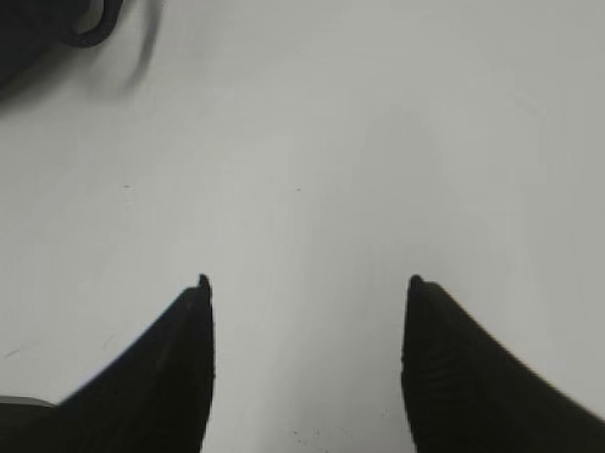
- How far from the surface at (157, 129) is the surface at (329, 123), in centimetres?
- About 12.3 cm
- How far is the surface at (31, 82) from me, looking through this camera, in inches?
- About 17.8 in
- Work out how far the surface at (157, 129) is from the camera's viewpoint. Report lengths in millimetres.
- About 428 mm
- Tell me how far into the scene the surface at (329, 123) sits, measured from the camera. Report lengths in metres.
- About 0.430 m
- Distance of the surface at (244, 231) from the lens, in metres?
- About 0.383 m
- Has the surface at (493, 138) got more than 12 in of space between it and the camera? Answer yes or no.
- Yes
